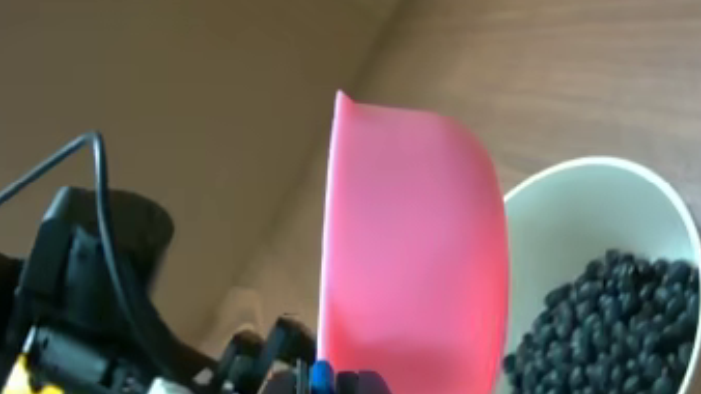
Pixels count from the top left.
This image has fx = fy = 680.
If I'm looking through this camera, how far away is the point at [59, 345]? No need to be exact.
about 0.38 metres
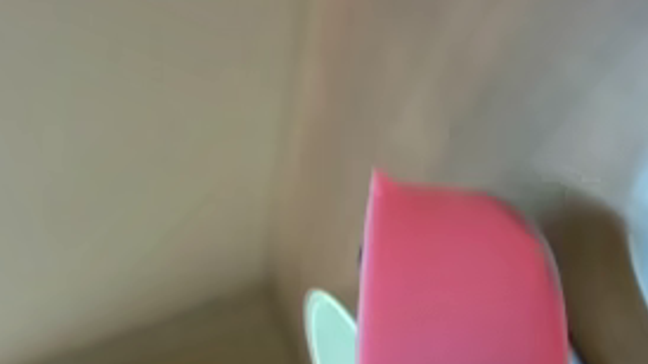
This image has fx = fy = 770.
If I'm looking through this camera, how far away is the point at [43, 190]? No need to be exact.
about 0.70 metres
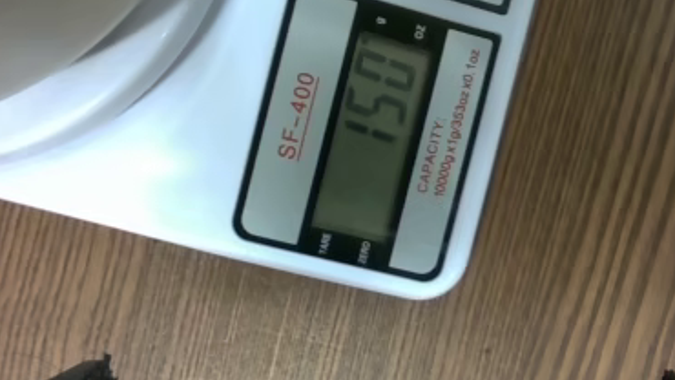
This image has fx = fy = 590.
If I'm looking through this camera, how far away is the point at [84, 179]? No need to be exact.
about 0.16 metres
